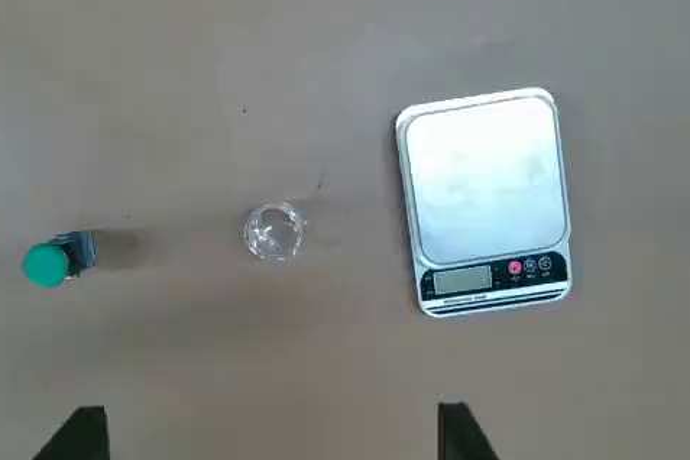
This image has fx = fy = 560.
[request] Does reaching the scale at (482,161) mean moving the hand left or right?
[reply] It's right for the scale.
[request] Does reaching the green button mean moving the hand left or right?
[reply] It's left for the green button.
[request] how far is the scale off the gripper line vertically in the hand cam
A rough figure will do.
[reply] Offset is 2 in up.
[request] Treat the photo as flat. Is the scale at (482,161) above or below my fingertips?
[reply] The scale at (482,161) appears above the fingertips in the photo.
